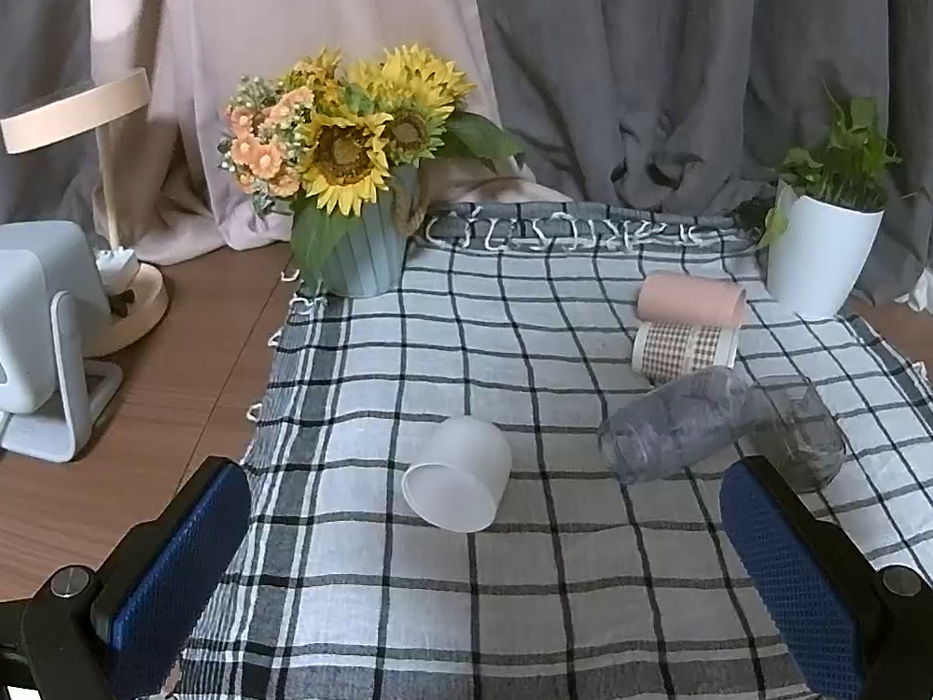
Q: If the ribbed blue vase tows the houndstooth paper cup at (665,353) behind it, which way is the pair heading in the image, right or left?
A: Left.
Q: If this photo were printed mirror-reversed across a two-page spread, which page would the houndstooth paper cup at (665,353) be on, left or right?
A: Left.
